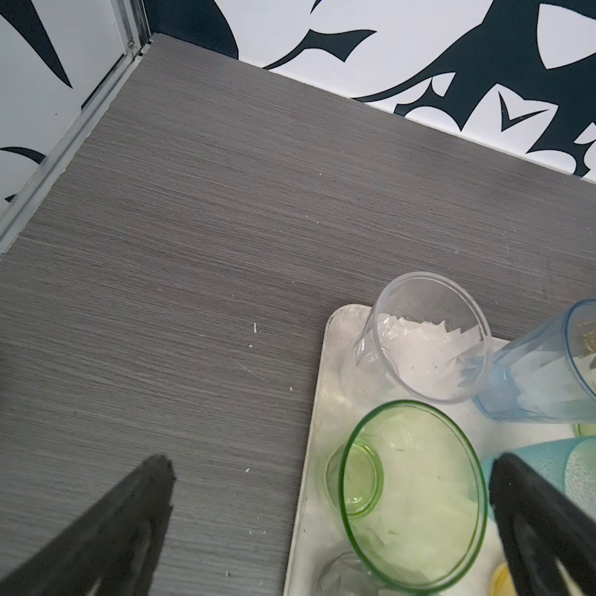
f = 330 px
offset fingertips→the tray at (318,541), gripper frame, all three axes You'd move 0.006 m to the left, 0.205 m down and 0.090 m forward.
